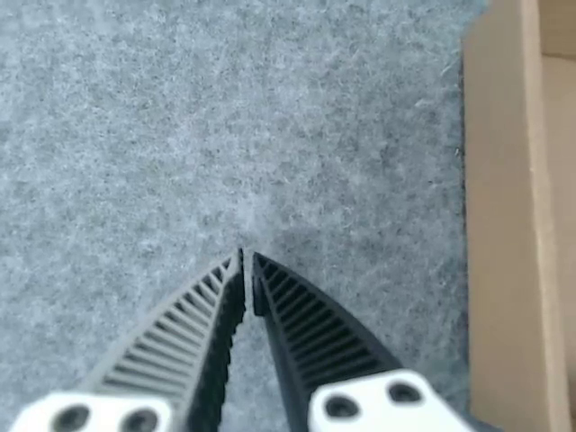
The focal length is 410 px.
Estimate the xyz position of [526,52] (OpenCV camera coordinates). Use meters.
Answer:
(0.073, -0.048, 0.122)

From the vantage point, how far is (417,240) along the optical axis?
16.3cm

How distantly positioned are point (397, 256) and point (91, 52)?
14.5 centimetres

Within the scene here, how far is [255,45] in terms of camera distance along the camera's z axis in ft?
0.557

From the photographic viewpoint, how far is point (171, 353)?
0.286 feet

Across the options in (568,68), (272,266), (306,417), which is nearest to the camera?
(306,417)

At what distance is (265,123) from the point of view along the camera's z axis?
166 millimetres

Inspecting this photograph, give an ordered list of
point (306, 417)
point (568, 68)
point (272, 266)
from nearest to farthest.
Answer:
point (306, 417), point (272, 266), point (568, 68)

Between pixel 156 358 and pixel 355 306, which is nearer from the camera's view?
pixel 156 358

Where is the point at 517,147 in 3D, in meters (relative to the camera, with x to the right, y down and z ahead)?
(0.071, -0.020, 0.123)

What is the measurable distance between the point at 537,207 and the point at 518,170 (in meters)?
0.014

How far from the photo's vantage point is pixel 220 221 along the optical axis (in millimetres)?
158

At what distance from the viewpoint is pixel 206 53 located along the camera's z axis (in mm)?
167

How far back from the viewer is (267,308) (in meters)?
0.106

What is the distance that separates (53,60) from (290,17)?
0.316 feet

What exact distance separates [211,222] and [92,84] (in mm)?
72

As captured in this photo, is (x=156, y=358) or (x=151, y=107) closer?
(x=156, y=358)

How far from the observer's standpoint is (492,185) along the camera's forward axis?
138 mm

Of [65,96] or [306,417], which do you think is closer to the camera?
[306,417]

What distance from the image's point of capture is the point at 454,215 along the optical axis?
0.166 meters

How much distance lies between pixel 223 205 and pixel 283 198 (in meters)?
0.024

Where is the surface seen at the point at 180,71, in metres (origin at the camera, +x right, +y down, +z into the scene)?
(-0.040, -0.057, 0.165)

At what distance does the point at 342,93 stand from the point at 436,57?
4.4 cm
